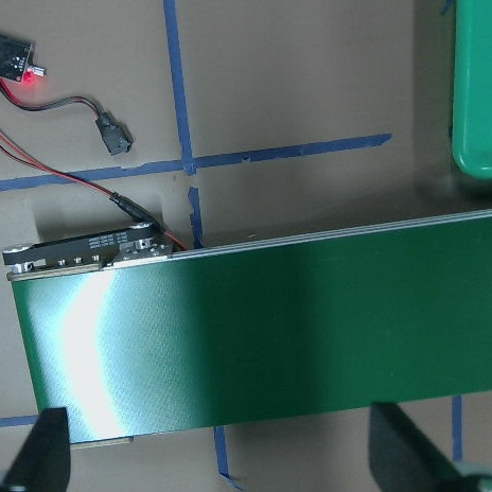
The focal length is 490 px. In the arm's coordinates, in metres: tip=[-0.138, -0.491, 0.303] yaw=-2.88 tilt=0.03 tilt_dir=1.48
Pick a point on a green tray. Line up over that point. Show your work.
Green tray: pixel (484, 63)
Where the gripper would land: (197, 269)
Gap right in the picture ≈ 0.258 m
Gap up in the picture ≈ 0.166 m
Picture right, in the arm's axes = (cos(yaw), sin(yaw)) = (cos(-2.88), sin(-2.88)) = (-0.966, -0.259)
Picture up, in the arm's axes = (-sin(yaw), cos(yaw)) = (0.259, -0.966)
Move = gap right * picture right + gap up * picture up = 0.258 * (-0.966, -0.259) + 0.166 * (0.259, -0.966) = (-0.206, -0.227) m
Goal = tip + move = (-0.138, -0.491) + (-0.206, -0.227) = (-0.344, -0.718) m
Distance to move = sqrt((-0.206)^2 + (-0.227)^2) = 0.307 m
Lined up before the move (within 0.02 m)? 0.307 >= 0.02, so no
